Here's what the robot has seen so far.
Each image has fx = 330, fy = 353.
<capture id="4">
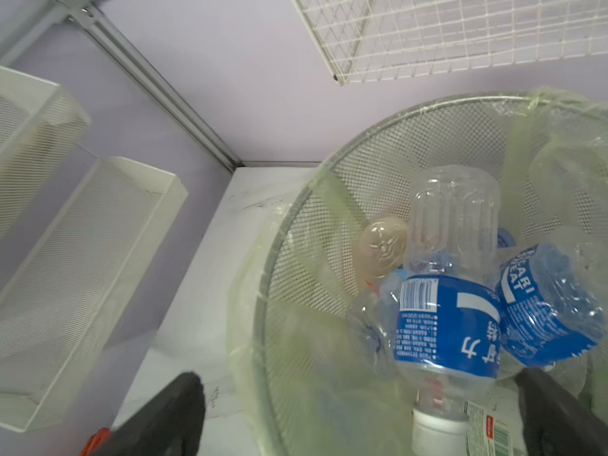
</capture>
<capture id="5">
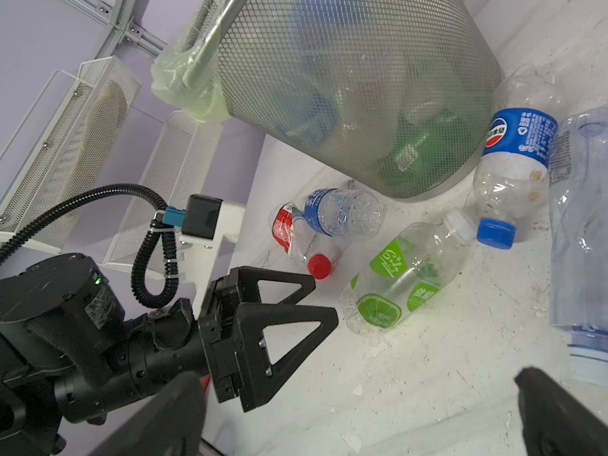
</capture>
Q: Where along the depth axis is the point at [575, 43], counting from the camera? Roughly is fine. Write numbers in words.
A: twenty-eight centimetres
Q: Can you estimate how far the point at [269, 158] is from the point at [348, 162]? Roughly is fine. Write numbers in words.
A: fifty-four centimetres
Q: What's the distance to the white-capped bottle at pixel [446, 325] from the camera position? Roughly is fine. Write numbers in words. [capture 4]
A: seventeen centimetres
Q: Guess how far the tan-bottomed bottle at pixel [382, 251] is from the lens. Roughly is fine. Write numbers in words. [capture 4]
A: thirty centimetres
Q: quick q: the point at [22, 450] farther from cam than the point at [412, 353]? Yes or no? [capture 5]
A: no
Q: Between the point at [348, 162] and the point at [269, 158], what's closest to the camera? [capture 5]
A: the point at [348, 162]
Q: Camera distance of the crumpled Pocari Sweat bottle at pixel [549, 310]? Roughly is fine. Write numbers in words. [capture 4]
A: eighteen centimetres
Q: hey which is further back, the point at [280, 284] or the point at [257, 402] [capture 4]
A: the point at [280, 284]
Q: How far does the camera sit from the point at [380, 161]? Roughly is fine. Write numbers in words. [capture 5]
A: thirty-three centimetres
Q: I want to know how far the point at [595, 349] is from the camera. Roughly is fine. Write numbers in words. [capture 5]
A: nineteen centimetres
